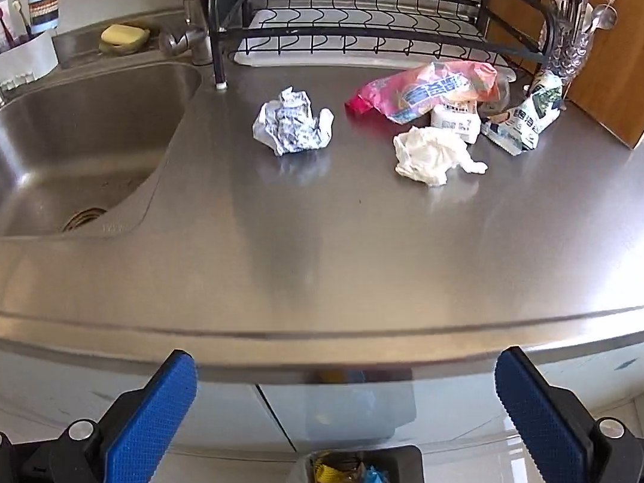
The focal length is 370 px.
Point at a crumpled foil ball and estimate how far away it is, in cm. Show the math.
Pixel: (291, 122)
Endpoints: (274, 153), (311, 103)
Span in the image = sqrt((311 - 274)^2 + (153 - 103)^2) = 62 px
Actual span: about 5.3 cm
Distance = focal length * actual span / span in the image = 370 * 5.3 / 62 = 31.6 cm
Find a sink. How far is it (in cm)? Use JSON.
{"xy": [49, 163], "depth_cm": 57.1}
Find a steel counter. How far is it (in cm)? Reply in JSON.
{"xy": [348, 234], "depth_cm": 26.5}
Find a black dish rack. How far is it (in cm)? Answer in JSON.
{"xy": [378, 7], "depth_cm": 51.5}
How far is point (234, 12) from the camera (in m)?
0.438
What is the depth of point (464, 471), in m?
0.818
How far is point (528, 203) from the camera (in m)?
0.302
